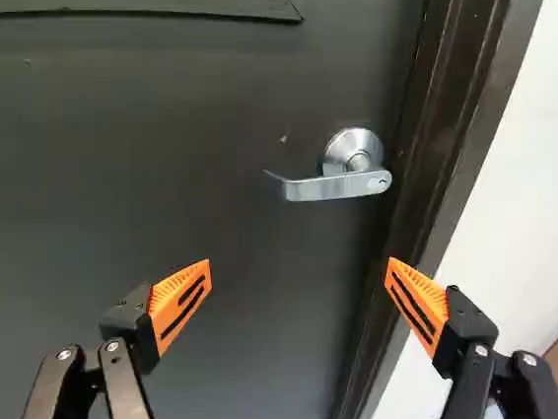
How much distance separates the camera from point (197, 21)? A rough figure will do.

Somewhere near 21 centimeters.

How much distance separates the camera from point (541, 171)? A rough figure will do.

Somewhere near 28 centimeters.

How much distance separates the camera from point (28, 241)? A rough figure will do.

Somewhere near 28 centimeters.

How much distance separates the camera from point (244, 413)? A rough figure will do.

Somewhere near 57 centimeters.

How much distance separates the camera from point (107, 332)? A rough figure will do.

Somewhere near 11 centimeters.

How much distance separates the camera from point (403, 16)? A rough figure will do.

Somewhere near 24 centimeters.

